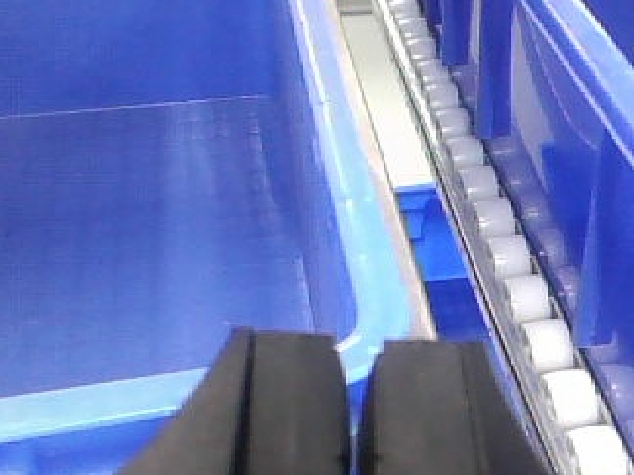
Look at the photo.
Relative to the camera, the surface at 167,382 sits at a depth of 261 mm.
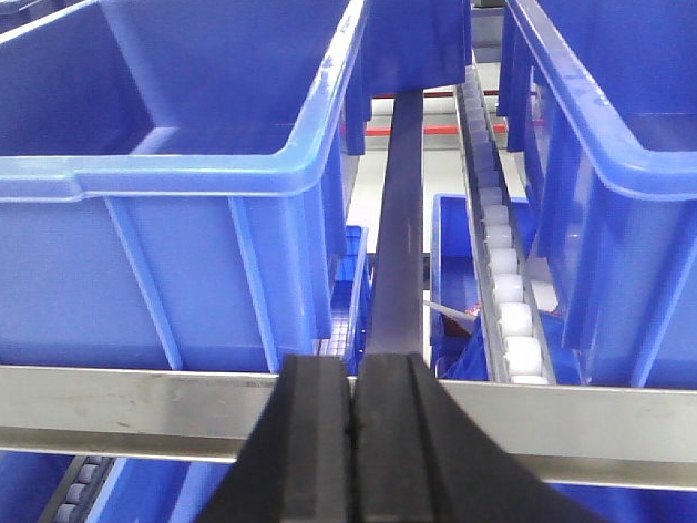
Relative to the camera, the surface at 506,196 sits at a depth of 544 mm.
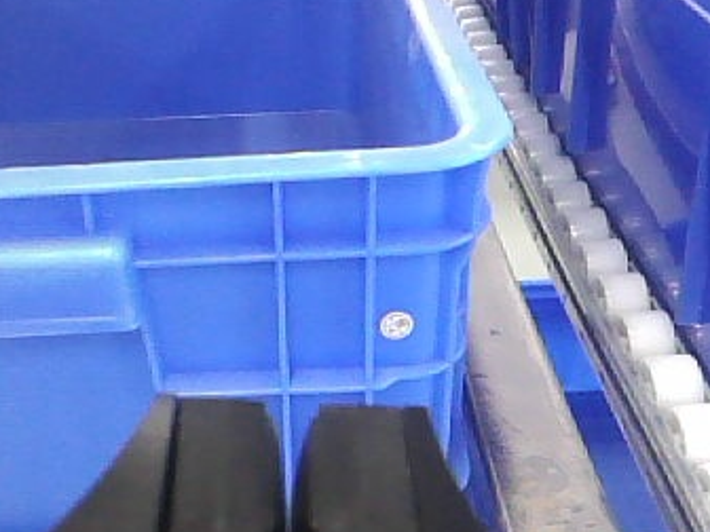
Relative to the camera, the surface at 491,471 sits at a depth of 390 mm.
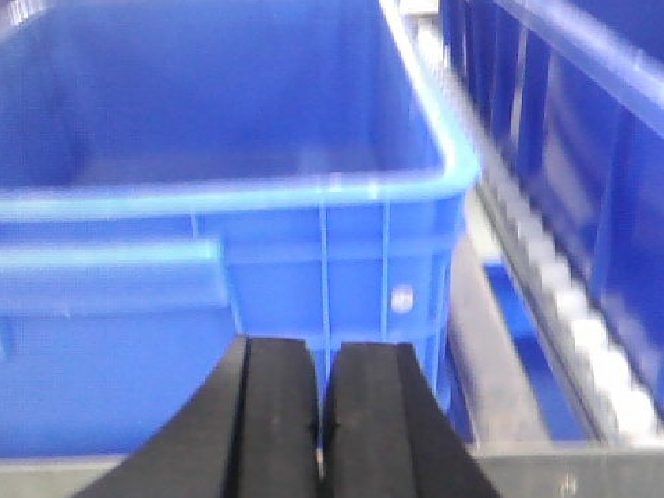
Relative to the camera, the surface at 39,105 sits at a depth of 582 mm.
